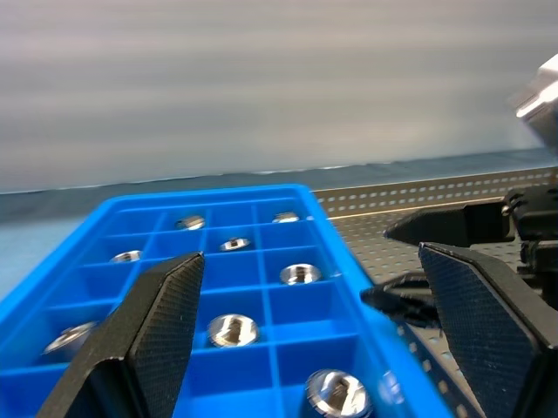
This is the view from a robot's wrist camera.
Operator: Compute the depth of pixel (39, 216) in camera coordinates. Report lengths in metres. Answer in JSON.
Robot: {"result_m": 0.549}
Operator: What is the depth value of pixel (180, 333) in metres? Answer in JSON.
Robot: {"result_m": 0.083}
Operator: For this image, determine the depth of pixel (535, 279). Report lengths in metres. Answer in JSON.
Robot: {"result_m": 0.163}
Operator: In three-dimensional space, how far apart are pixel (39, 216) and pixel (278, 227) in metres? Answer in JSON.
Robot: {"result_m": 0.444}
Operator: How far is pixel (131, 298) located from pixel (180, 333) in metres? Answer in JSON.
Robot: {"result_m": 0.017}
Operator: What's the length of the vector from pixel (446, 306) to pixel (186, 230) in metres? Answer in JSON.
Robot: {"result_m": 0.268}
